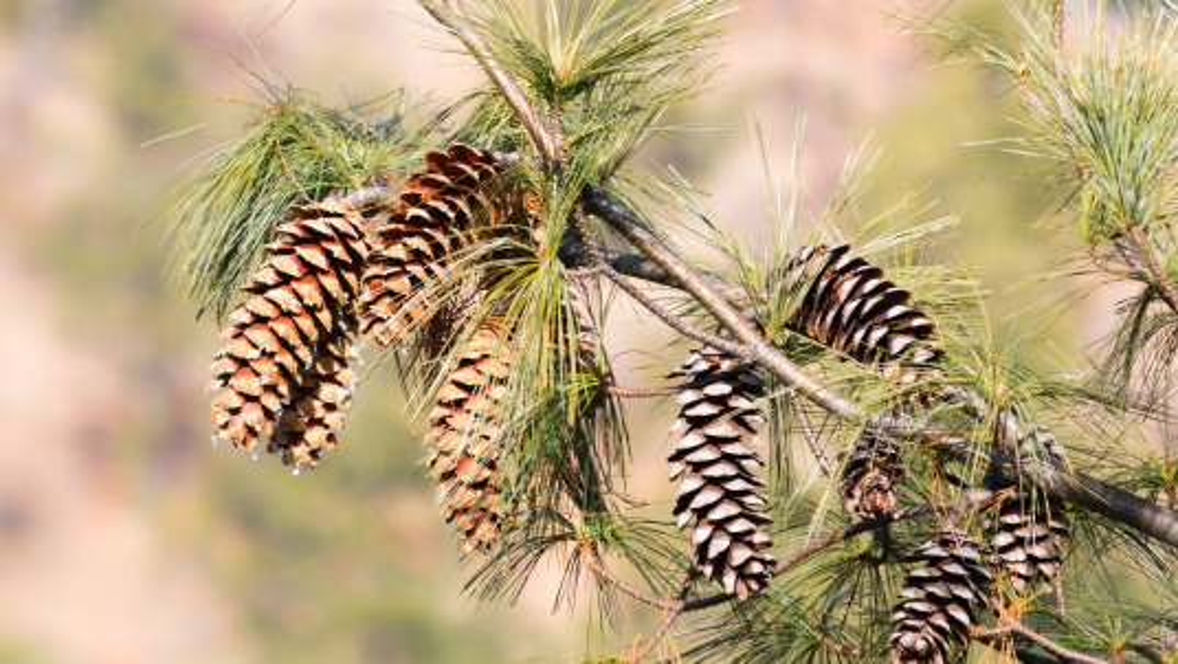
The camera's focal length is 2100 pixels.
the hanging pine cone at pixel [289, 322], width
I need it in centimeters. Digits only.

6.6

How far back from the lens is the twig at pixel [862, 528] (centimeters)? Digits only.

133.6

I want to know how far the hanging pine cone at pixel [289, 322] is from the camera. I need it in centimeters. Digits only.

132.1

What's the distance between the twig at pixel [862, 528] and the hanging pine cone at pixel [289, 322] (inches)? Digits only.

15.2

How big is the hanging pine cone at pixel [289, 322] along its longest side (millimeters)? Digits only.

166

